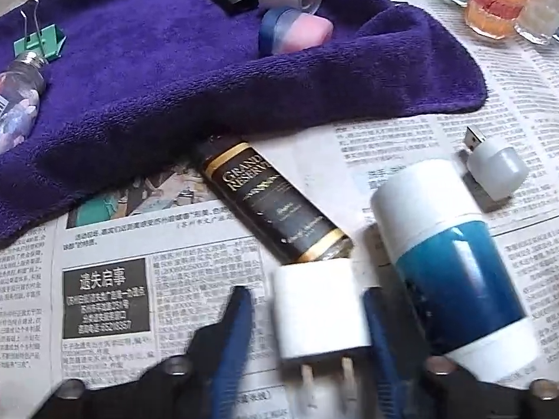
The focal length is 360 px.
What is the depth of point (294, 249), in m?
0.128
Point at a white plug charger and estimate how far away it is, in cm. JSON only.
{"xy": [316, 296], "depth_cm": 10.4}
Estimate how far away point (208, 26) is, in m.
0.209
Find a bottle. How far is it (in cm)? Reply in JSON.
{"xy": [268, 203], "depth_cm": 13.6}
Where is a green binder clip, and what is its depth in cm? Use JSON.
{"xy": [48, 41], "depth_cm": 19.5}
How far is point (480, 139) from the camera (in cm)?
15.5
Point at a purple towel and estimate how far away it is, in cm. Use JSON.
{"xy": [156, 71], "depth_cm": 18.6}
